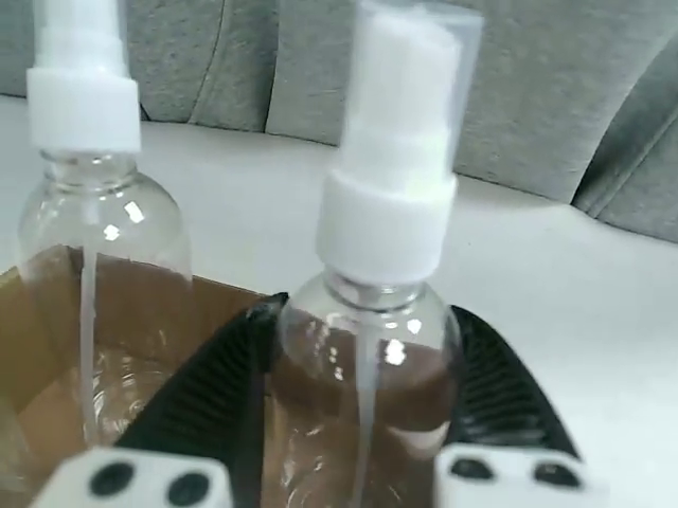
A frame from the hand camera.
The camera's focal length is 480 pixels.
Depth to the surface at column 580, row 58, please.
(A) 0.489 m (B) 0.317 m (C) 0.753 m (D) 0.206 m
B
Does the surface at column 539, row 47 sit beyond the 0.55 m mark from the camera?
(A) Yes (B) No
B
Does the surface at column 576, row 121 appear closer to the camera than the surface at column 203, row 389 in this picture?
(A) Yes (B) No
B
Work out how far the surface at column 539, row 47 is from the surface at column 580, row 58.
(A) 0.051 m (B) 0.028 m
B
